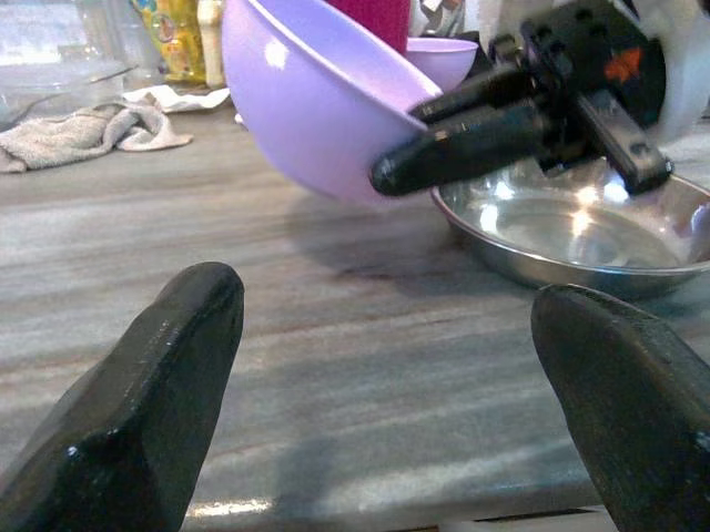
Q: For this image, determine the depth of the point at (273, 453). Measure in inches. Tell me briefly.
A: The point at (273, 453) sits 5.7 in from the camera.
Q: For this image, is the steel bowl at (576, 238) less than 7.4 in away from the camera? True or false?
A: false
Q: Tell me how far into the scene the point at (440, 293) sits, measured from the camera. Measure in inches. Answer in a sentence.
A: Seen from the camera, the point at (440, 293) lies at a depth of 8.5 in.
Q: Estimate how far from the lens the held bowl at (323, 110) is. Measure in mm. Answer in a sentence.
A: The held bowl at (323, 110) has a depth from the camera of 154 mm.
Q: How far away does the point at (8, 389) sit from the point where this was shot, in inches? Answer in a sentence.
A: The distance between the lens and the point at (8, 389) is 6.5 in.
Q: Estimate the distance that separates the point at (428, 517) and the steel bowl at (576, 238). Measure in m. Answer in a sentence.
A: In the real scene, the point at (428, 517) and the steel bowl at (576, 238) are separated by 0.182 m, point to point.
